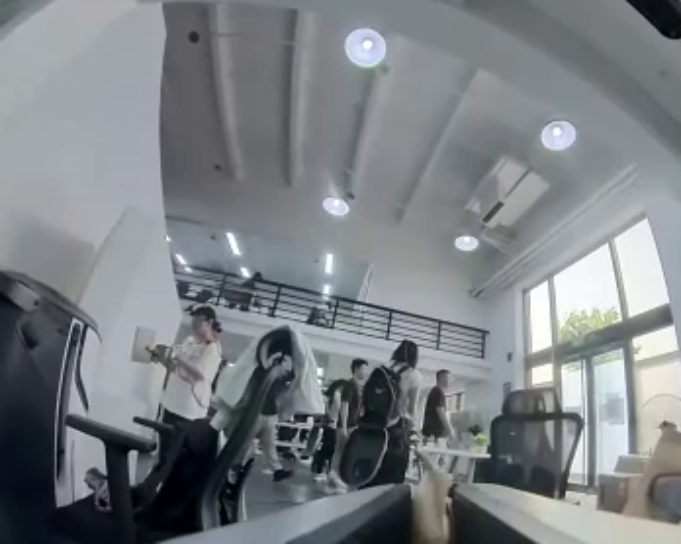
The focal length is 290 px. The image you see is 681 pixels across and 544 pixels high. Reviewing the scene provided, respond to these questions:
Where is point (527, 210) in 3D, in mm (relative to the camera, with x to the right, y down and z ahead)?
(3481, -1346, 4989)

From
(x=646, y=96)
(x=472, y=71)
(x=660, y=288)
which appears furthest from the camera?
(x=472, y=71)

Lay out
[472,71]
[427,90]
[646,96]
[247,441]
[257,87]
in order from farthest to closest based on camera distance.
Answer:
[257,87], [427,90], [472,71], [646,96], [247,441]

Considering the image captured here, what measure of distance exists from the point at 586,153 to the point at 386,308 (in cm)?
486.3

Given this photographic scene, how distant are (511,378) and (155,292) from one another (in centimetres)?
589.0

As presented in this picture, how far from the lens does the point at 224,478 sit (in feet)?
2.383

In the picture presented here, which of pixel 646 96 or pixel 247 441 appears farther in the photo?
pixel 646 96

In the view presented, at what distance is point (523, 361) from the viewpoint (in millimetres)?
4835

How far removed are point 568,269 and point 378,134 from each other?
14.473 ft

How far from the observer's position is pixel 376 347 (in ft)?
18.130

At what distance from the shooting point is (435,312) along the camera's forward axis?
6.361 meters

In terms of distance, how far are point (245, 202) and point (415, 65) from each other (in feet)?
14.698

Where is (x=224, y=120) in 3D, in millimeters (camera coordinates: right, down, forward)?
(-2282, -2897, 5639)

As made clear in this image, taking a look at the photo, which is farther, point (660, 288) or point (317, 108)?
point (317, 108)

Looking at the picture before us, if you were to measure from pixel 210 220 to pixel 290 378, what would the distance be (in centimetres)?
668.7

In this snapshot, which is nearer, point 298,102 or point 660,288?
point 660,288

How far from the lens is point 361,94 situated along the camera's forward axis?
5.062m

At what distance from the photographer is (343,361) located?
5.735 meters

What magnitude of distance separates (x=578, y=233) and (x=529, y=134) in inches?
77.53

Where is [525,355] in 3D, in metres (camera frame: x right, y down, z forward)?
(3.608, 1.564, 4.878)

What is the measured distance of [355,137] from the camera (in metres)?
5.800

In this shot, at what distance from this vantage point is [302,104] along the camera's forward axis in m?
5.425

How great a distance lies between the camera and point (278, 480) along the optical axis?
3318 mm
